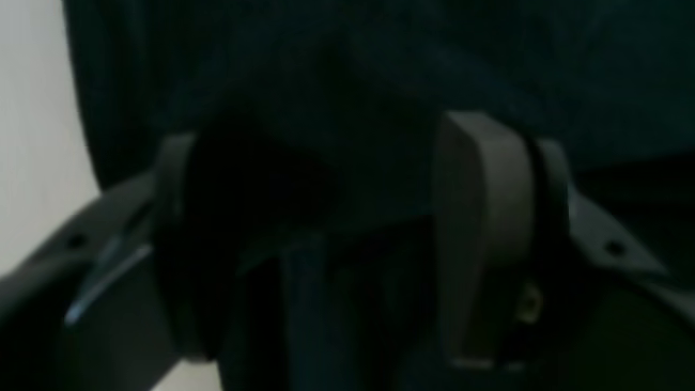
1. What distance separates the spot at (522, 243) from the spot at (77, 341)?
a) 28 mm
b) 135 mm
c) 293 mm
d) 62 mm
d) 62 mm
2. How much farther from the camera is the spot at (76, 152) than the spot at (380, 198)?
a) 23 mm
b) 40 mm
a) 23 mm
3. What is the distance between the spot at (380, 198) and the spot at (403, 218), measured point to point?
8 mm
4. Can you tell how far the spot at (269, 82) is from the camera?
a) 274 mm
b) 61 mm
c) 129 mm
c) 129 mm
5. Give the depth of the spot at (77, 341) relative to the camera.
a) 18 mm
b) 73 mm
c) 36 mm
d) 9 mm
b) 73 mm
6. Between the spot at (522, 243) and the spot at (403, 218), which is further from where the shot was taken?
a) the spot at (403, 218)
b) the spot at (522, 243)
a) the spot at (403, 218)
